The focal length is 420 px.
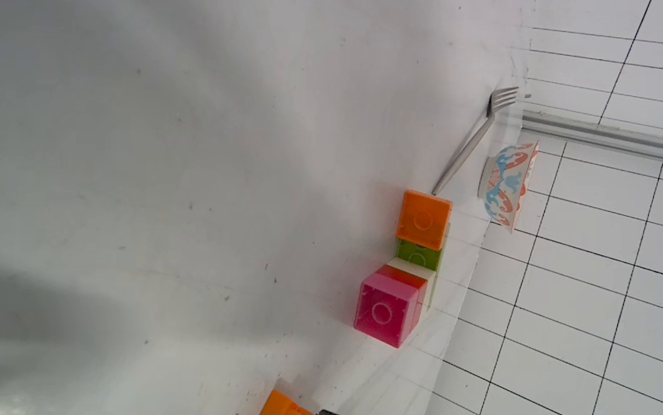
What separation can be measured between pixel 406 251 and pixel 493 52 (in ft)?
0.765

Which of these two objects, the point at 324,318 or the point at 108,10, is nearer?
the point at 108,10

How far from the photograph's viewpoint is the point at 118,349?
108 mm

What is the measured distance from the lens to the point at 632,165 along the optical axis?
80.3 centimetres

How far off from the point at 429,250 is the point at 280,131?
0.184 metres

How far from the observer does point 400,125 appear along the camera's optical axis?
0.253m

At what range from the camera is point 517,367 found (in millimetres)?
763

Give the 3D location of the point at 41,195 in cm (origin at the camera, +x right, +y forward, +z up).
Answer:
(-5.6, 8.3, 0.2)

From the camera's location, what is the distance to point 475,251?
744 mm

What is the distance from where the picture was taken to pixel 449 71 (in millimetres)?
313

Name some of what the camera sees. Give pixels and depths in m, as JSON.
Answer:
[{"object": "pink brick", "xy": [389, 308], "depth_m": 0.258}, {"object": "orange brick", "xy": [425, 227], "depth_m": 0.290}]

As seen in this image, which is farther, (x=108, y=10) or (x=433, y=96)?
(x=433, y=96)

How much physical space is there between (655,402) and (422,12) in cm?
77.6

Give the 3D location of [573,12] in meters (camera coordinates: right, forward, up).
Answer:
(0.337, 0.593, 0.252)

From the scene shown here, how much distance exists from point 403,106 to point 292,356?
145 mm

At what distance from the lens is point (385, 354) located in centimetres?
37.3

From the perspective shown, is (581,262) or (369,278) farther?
(581,262)

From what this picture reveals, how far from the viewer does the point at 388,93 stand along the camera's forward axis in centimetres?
22.2
